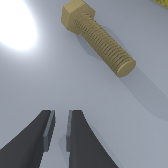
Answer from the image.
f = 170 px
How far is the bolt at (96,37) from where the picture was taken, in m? 0.123 m
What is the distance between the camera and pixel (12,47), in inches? 6.6 in
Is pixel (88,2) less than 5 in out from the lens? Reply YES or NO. NO
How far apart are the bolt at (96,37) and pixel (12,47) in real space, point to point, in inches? 3.6 in
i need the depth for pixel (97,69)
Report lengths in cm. 13.4 cm
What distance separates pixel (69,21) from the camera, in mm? 138 mm
